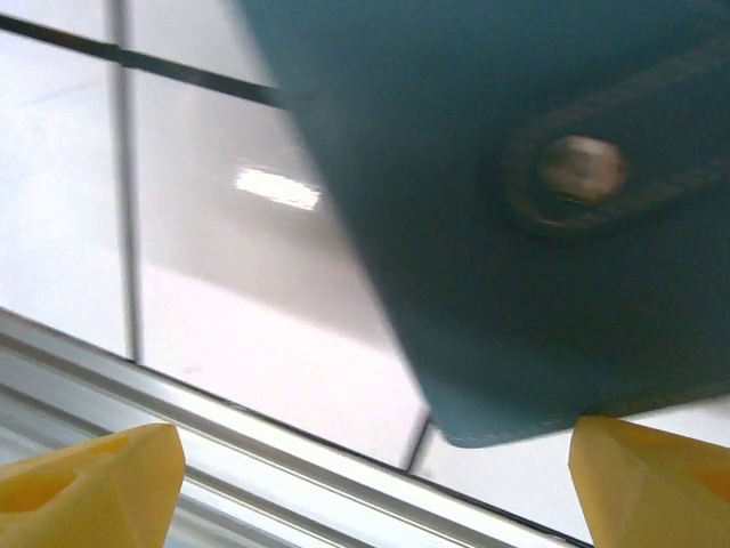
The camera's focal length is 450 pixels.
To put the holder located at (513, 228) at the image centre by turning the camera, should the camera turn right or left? right
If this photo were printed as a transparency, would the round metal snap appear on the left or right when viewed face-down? left
